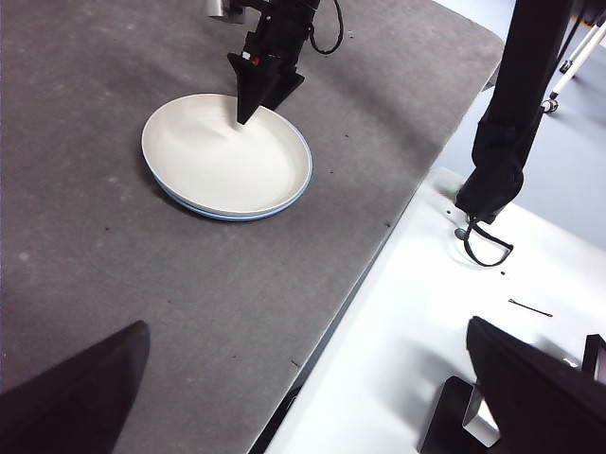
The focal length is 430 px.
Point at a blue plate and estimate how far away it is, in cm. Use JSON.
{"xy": [241, 218], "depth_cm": 49.9}
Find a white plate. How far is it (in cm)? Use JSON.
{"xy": [222, 160], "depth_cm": 55.2}
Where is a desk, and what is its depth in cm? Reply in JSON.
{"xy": [115, 255], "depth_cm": 45.1}
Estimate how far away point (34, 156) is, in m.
0.501
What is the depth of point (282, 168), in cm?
56.4
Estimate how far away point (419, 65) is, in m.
0.784
